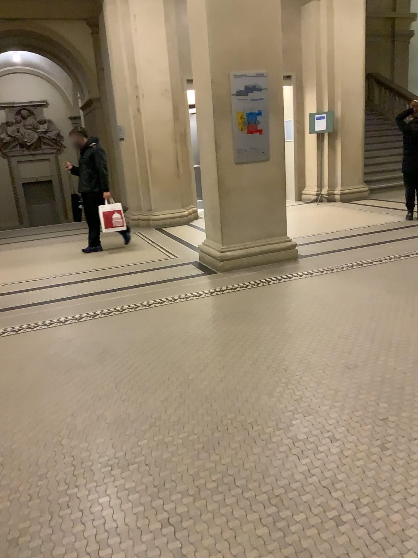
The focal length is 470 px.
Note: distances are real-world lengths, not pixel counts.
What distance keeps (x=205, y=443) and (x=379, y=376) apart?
113 cm

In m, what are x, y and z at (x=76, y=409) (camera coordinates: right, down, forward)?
(-0.75, 0.74, 2.67)

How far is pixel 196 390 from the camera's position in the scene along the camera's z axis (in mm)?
2785

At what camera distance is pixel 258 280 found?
4788mm

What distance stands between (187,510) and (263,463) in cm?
41

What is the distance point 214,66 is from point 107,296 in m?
2.61

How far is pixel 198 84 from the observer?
16.0 feet

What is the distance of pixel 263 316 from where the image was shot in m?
3.84

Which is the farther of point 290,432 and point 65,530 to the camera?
point 290,432

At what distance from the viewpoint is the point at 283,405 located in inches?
100

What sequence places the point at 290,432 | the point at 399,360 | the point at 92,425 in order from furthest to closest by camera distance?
1. the point at 399,360
2. the point at 92,425
3. the point at 290,432

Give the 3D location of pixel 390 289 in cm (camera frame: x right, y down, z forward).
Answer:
(161, 9, 418)

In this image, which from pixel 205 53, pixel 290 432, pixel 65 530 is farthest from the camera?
pixel 205 53

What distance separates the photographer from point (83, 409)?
8.73 ft

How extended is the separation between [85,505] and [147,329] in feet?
6.28

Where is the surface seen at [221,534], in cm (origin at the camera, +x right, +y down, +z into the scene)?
(4, 95, 175)

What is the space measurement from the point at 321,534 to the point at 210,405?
39.7 inches

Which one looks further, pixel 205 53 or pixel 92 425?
pixel 205 53

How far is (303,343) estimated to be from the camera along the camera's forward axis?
3290 millimetres

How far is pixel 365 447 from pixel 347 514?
1.40 feet

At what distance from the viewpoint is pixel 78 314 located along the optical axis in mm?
4260

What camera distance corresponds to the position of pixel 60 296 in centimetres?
478
